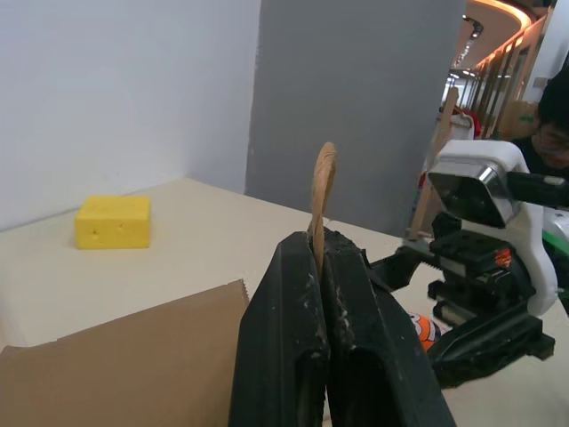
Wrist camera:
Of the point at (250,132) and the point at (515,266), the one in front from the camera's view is the point at (515,266).
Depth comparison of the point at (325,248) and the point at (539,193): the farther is the point at (539,193).
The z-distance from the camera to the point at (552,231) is 19.7 centimeters.
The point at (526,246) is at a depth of 18.5 centimeters.
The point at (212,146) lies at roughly 91.4 centimeters from the camera.
